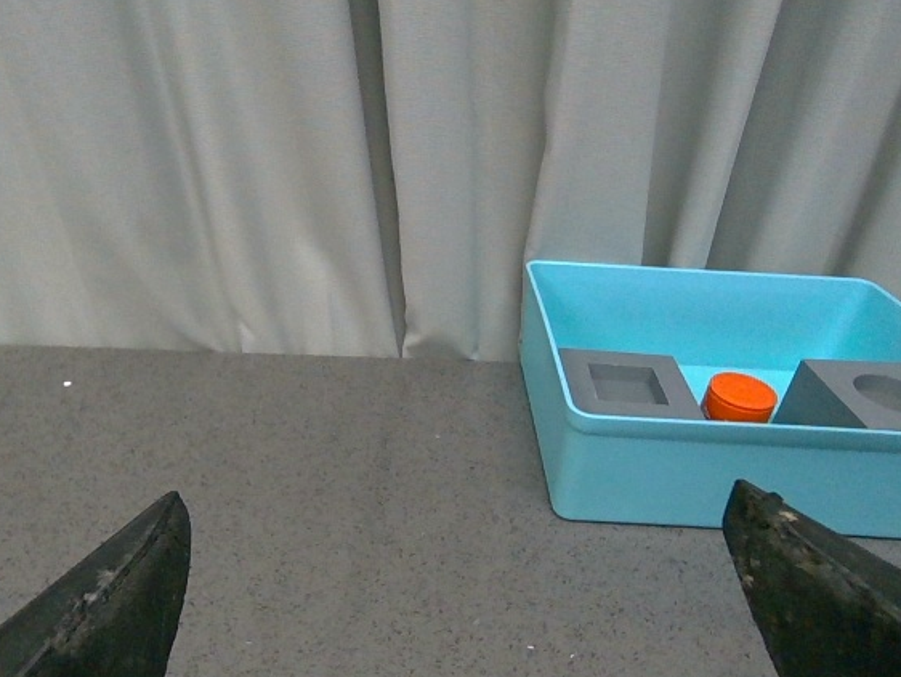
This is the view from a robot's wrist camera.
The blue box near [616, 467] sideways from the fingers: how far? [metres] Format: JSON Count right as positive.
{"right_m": 0.142}
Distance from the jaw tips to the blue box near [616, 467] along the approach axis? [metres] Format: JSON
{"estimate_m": 0.263}
